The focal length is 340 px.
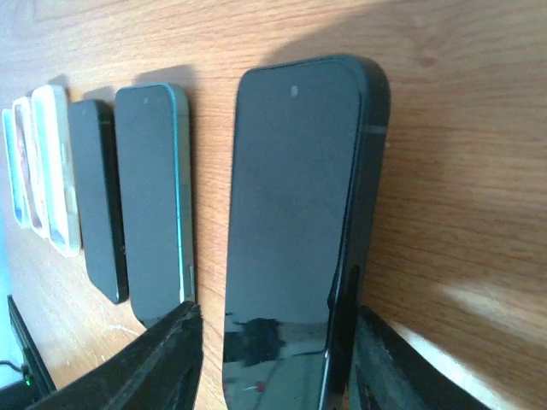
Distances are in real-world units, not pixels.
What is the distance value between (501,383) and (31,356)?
763 mm

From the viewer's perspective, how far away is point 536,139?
0.229ft

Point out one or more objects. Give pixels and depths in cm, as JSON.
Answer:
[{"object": "black shiny phone", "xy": [290, 221], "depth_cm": 9.5}]

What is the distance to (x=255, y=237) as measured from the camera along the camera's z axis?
10.9 cm

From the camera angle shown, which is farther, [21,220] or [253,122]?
[21,220]

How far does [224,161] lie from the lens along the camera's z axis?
145mm

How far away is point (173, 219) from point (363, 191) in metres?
0.11

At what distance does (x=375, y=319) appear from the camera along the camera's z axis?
81mm

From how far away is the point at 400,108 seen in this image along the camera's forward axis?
0.09 meters

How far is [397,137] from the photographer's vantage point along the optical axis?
9.1 centimetres

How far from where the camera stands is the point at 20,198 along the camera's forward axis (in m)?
0.47

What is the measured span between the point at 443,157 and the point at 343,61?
0.113 ft

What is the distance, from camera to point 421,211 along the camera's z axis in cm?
8.9

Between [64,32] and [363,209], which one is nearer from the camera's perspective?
[363,209]

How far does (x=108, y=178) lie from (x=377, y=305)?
0.19m

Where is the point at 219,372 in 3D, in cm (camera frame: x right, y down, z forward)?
(-2.8, 8.7, 17.1)

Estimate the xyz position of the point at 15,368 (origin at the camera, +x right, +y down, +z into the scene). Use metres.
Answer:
(-0.604, 0.388, 0.778)

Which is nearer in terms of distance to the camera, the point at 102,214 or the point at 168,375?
the point at 168,375
